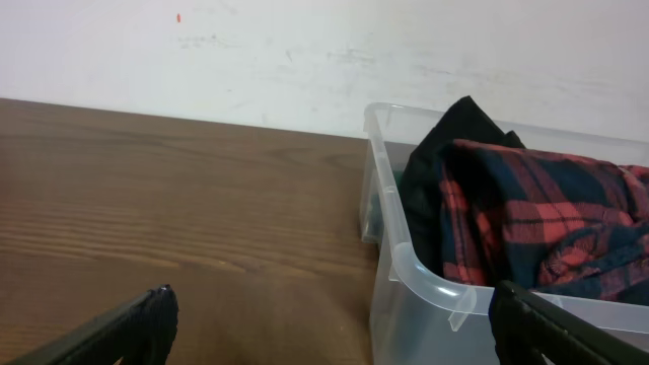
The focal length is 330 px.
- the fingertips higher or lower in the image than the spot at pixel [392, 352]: higher
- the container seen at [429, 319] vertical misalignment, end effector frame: down: 2.8 inches
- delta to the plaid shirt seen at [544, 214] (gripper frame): right: 5.4 inches, down: 1.4 inches and forward: 4.1 inches
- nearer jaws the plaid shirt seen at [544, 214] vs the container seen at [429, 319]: the container
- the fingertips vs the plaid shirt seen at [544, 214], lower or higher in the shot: lower
